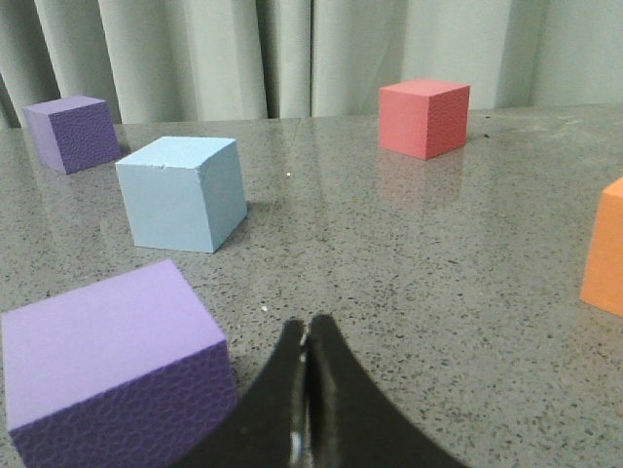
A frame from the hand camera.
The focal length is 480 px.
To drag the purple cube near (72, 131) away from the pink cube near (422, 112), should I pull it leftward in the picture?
yes
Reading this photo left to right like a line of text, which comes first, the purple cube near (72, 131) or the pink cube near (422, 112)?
the purple cube
